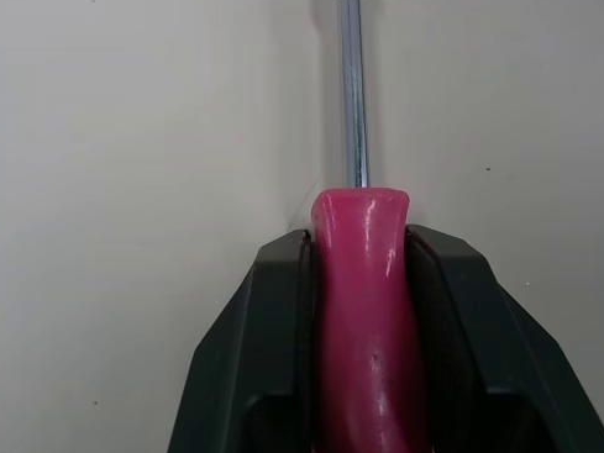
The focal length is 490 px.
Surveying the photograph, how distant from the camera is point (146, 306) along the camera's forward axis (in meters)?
0.11

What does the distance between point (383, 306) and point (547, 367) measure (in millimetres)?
27

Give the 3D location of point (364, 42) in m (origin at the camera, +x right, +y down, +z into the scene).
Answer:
(0.016, -0.047, 0.121)

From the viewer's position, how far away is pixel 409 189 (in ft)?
0.35

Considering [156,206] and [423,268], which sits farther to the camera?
[156,206]

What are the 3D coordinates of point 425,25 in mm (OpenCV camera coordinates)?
(32, -52, 122)

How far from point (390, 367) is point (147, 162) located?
7.6 cm

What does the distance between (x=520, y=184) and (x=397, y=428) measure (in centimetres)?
6.4

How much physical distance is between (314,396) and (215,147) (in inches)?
2.53

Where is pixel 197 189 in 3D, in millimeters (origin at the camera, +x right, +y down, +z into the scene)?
(-25, -9, 114)

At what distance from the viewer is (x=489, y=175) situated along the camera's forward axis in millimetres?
108

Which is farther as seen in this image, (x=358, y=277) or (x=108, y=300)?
(x=108, y=300)

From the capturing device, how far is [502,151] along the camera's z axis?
110 mm

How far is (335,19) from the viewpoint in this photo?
12.5cm

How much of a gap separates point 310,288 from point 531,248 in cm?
5.3

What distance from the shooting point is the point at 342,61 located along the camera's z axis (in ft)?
0.37

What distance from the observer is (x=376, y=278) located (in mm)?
82

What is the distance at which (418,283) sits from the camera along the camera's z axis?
82mm

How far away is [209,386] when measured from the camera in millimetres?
62

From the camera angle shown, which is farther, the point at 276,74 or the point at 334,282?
the point at 276,74
